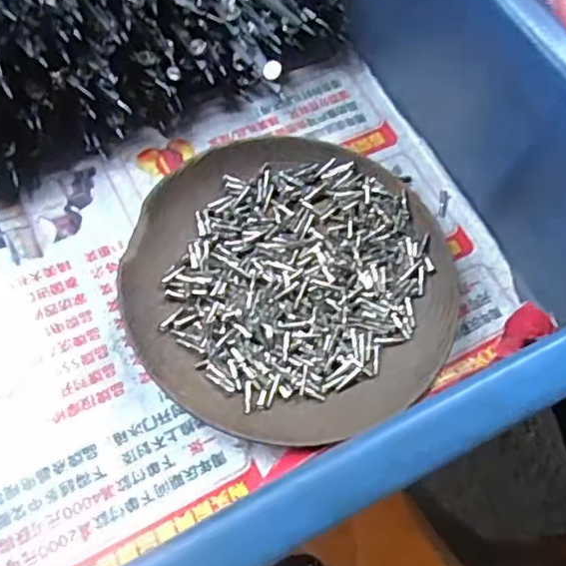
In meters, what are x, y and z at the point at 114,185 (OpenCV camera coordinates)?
(-0.067, -0.039, 0.239)

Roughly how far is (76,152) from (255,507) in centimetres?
17.2

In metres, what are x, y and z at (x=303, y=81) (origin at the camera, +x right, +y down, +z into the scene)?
(0.009, -0.090, 0.267)

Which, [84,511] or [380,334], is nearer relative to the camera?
[84,511]

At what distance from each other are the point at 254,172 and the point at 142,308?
0.070m

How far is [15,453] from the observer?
19.3 centimetres

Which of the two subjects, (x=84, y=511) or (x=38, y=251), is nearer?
(x=84, y=511)

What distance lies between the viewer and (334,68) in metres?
0.270

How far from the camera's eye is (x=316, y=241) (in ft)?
0.744

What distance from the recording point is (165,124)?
25.1 centimetres

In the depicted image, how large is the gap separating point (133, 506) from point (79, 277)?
0.084 meters

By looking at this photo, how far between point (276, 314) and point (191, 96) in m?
0.109

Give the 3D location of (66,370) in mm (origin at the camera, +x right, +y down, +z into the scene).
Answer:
(-74, 30, 205)

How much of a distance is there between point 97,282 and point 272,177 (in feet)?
0.252

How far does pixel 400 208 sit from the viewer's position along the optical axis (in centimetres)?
22.7

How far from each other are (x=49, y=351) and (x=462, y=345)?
14.8 cm

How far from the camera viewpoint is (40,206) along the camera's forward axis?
0.762 feet

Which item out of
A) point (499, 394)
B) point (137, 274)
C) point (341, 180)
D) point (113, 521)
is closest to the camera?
point (499, 394)

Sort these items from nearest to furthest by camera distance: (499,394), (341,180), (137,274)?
(499,394), (137,274), (341,180)

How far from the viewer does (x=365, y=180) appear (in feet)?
0.759

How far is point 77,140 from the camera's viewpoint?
240 mm

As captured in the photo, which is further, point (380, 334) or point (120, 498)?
point (380, 334)

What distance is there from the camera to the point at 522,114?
0.203 m
